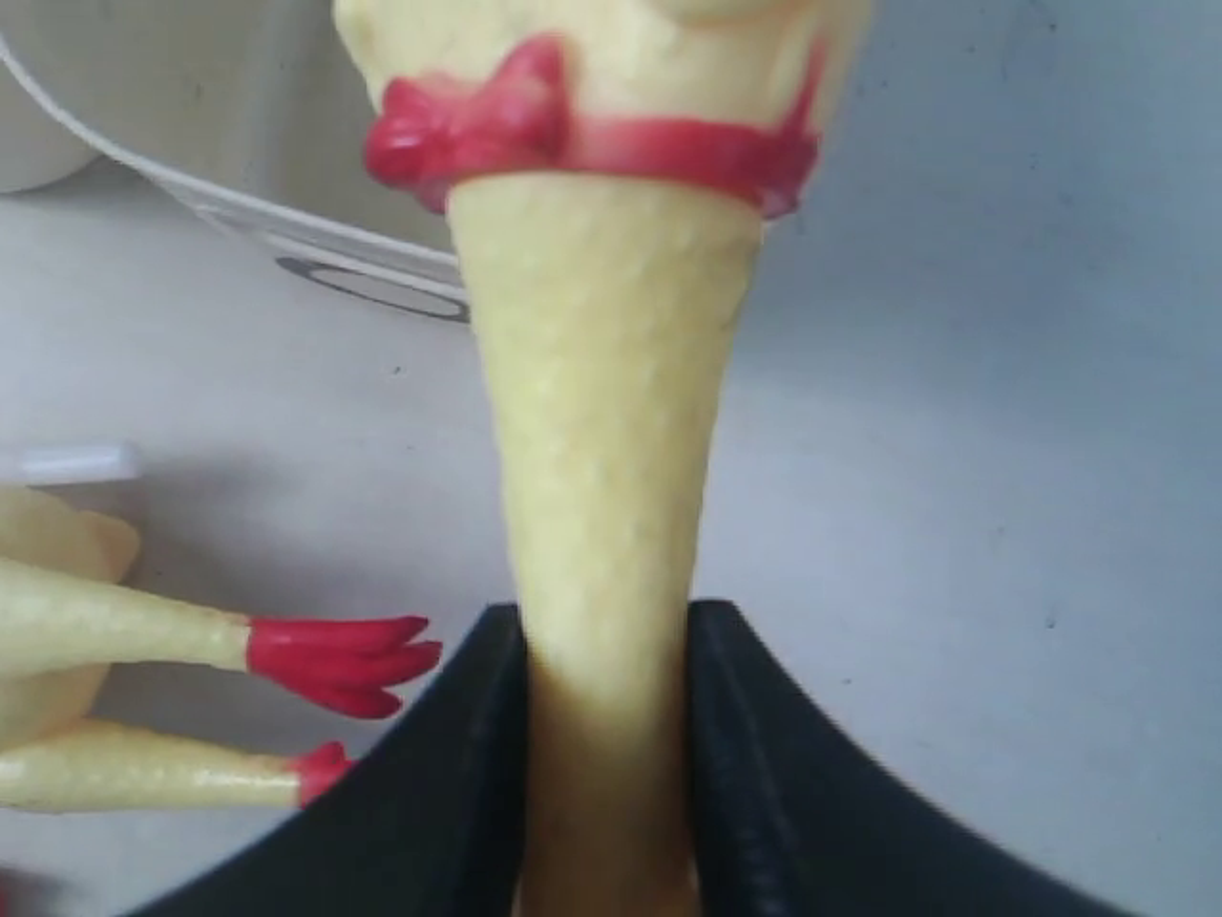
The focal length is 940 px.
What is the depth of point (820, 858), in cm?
6.5
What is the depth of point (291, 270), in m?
0.303
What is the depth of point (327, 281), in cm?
30.5
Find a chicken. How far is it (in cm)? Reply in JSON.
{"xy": [69, 621], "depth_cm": 21.8}
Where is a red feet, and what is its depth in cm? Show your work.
Location: (340, 663)
Edges: (343, 622), (344, 714)
Size in the image = √((344 - 343)² + (714 - 622)²) = 92 px
Physical size ≈ 2.3 cm
Depth = focal length × physical size / size in the image = 940 × 2.3 / 92 = 23.5 cm
